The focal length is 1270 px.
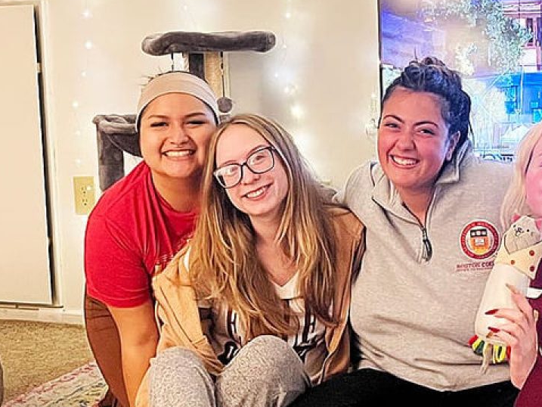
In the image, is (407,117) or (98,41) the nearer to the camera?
(407,117)

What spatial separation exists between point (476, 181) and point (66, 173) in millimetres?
2181

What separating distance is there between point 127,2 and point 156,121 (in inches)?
63.8

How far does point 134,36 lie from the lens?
13.4ft

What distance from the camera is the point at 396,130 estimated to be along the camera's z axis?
7.64 feet

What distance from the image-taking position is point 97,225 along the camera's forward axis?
8.54ft

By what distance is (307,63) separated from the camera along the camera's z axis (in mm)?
3804

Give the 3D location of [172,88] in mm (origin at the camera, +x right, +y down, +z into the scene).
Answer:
(-192, -226, 2568)

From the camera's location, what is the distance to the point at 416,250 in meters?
2.34

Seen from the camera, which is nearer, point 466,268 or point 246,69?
point 466,268

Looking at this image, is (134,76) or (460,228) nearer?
(460,228)

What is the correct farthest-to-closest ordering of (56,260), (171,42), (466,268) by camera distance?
(56,260)
(171,42)
(466,268)

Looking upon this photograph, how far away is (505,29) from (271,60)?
2.89 feet

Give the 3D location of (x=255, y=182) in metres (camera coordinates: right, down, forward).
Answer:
(-0.03, -0.04, 2.34)

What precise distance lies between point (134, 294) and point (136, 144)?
0.97 metres

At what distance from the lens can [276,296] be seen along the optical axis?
241cm

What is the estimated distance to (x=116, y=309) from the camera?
8.51ft

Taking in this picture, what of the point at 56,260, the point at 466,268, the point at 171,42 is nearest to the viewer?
the point at 466,268

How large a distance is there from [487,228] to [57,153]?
2266 millimetres

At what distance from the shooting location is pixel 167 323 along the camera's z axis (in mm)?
2443

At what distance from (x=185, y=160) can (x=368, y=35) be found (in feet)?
4.38

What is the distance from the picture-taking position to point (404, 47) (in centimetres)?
332

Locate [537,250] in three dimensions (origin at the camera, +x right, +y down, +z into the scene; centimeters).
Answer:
(45, 8, 212)
